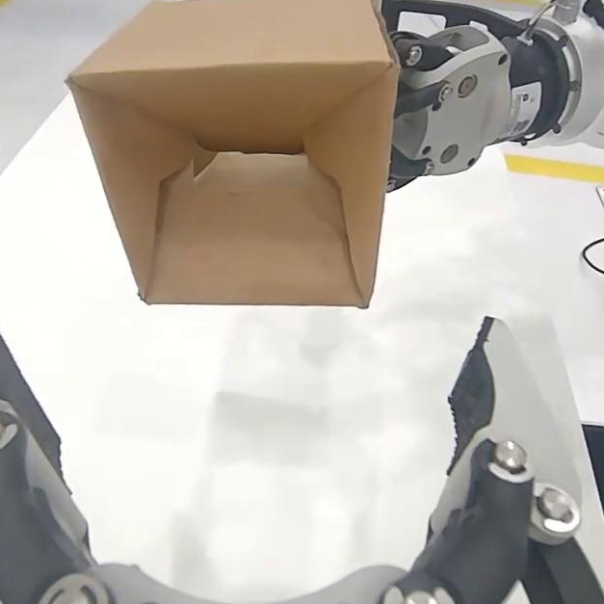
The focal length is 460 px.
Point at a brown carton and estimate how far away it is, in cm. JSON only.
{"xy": [238, 123], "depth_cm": 14.0}
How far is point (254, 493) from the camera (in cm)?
31.9
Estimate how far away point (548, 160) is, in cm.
156.2
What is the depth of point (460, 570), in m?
0.07
